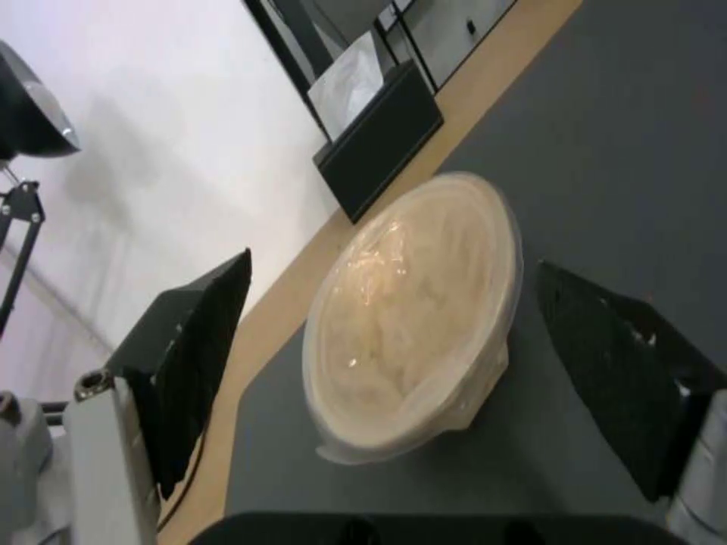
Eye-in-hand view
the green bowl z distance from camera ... Green bowl not visible.
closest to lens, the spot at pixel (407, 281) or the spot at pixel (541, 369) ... The spot at pixel (541, 369).
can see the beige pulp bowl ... True.
